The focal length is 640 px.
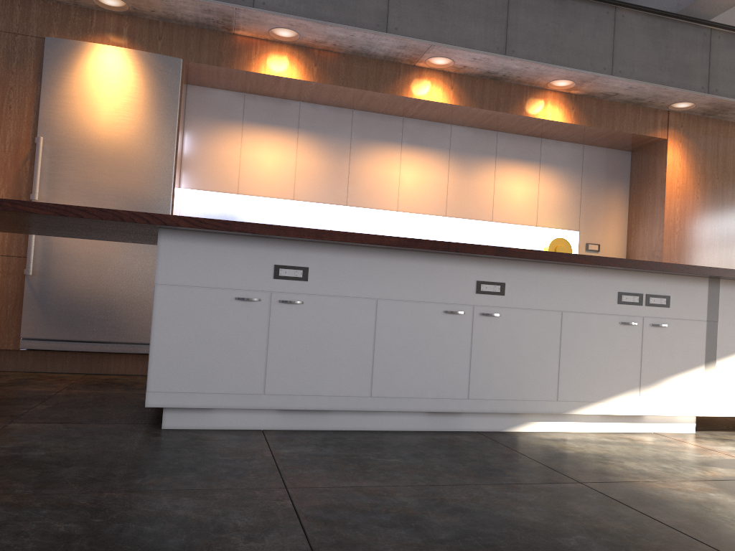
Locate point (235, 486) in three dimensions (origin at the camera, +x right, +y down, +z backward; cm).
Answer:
(-52, 64, -207)

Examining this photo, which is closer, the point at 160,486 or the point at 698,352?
the point at 160,486

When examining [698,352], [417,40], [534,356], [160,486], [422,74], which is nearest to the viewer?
[160,486]

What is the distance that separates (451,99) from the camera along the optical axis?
5.54 meters

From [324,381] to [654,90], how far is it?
434 centimetres

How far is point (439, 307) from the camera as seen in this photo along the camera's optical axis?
3.23 meters

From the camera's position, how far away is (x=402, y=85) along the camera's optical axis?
5416 millimetres

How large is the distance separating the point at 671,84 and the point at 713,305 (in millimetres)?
2745

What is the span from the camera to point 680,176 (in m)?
6.19

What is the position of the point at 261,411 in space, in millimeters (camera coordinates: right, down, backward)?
(-633, 582, -3028)

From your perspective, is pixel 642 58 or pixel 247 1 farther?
pixel 642 58

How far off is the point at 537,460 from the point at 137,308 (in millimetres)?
3291

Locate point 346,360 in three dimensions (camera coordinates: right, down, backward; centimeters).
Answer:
(-23, 35, -309)

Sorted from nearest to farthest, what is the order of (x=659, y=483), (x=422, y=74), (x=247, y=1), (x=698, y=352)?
1. (x=659, y=483)
2. (x=698, y=352)
3. (x=247, y=1)
4. (x=422, y=74)

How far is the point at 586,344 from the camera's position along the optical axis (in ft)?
11.4

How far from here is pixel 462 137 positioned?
615 centimetres

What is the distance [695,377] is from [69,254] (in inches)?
168

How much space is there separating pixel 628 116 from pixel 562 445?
405 cm

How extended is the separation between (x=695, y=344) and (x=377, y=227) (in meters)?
3.25

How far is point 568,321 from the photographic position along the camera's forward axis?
3434 mm

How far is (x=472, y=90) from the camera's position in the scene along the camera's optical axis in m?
5.60

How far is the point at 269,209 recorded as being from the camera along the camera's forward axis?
585 cm

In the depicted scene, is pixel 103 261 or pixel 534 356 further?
pixel 103 261
